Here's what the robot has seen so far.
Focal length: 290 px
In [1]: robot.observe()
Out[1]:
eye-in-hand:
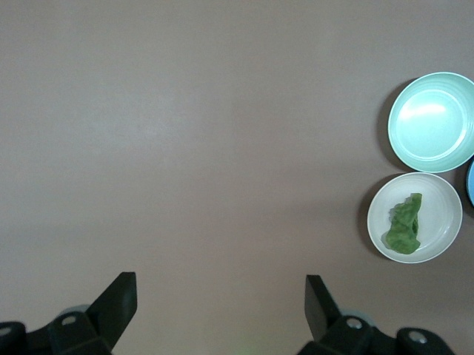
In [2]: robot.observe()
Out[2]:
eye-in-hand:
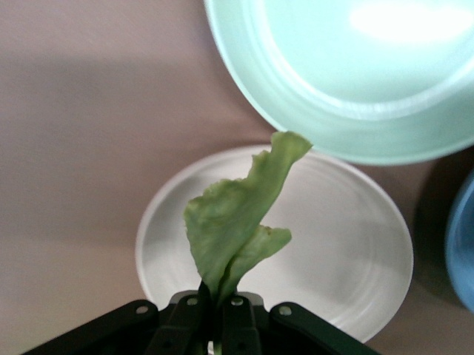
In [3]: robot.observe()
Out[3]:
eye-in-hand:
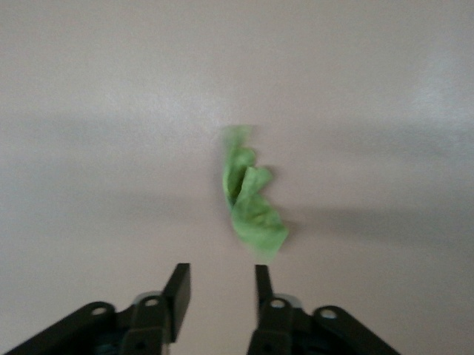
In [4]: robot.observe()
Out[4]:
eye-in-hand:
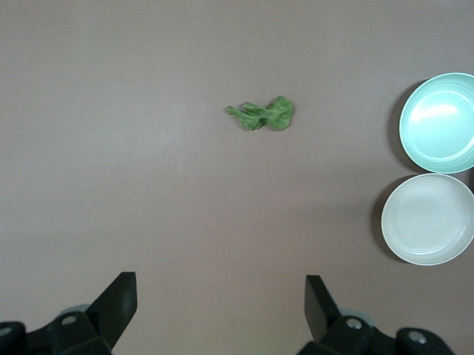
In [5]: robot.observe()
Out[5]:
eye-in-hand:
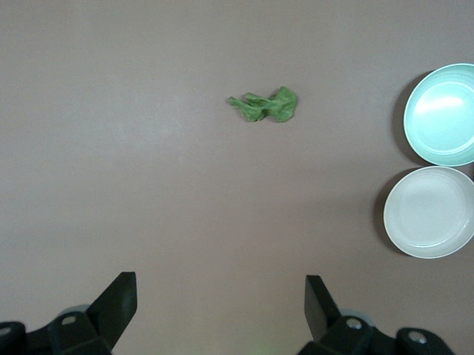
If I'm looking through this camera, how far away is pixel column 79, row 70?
Around 23.6 in.
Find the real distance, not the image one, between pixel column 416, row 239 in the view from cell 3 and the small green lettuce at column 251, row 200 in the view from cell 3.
Around 7.1 in.
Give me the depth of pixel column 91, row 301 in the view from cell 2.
Around 10.6 in.
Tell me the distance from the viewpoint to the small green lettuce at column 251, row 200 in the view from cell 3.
Around 11.7 in.
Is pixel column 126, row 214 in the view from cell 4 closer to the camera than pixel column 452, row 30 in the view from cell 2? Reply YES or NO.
NO.
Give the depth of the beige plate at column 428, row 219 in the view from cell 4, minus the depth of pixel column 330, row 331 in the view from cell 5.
20.0 in.
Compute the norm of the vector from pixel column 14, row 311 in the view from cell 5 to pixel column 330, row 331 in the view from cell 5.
Around 34.0 in.
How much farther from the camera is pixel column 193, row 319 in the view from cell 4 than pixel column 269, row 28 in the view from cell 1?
3.9 in.
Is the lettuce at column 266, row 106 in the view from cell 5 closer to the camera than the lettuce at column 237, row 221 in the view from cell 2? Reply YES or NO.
NO.
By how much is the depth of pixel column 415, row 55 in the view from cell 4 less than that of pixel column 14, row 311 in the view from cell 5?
4.4 in.
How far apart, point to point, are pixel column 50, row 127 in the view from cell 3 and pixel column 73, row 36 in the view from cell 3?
Around 4.2 in.
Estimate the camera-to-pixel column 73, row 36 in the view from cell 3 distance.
Around 12.3 in.
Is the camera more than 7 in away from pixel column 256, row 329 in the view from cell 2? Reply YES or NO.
NO.
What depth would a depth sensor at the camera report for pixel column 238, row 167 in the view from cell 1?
Around 24.0 in.
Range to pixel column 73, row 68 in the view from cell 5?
Around 23.6 in.
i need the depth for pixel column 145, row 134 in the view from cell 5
Around 24.2 in.
